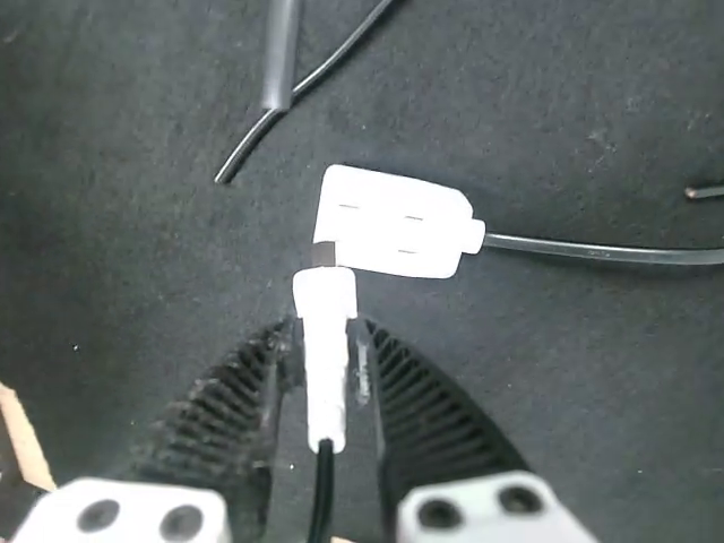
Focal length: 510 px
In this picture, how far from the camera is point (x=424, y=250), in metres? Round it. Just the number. 0.17
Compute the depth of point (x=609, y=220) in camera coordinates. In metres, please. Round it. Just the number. 0.18
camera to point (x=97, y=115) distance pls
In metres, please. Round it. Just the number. 0.17
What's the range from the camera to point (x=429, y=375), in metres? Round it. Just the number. 0.11
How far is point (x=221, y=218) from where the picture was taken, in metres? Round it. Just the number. 0.18
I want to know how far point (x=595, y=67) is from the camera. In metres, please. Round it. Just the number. 0.16
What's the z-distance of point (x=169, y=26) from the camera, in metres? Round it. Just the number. 0.16
